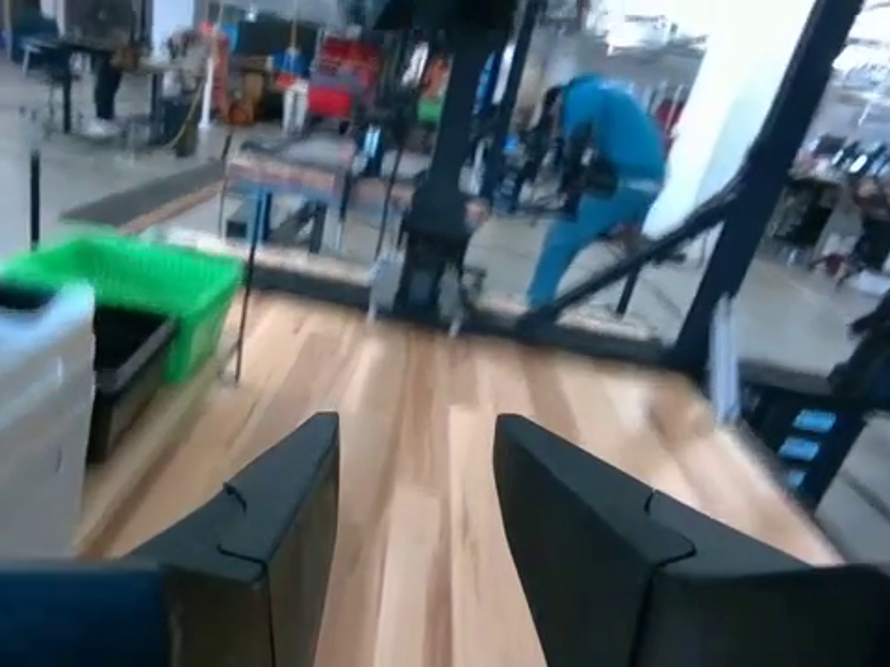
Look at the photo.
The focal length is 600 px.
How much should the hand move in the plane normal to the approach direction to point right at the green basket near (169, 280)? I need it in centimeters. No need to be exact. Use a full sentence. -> Move the gripper 18 centimeters to the left and 7 centimeters down.
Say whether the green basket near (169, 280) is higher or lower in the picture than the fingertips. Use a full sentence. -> In the picture, the green basket near (169, 280) appears higher than the fingertips.
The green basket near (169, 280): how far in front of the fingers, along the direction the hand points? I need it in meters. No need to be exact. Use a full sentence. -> The axial distance from the jaws to the green basket near (169, 280) is 0.39 meters.
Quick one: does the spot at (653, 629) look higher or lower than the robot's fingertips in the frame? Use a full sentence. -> The spot at (653, 629) is lower in the frame.
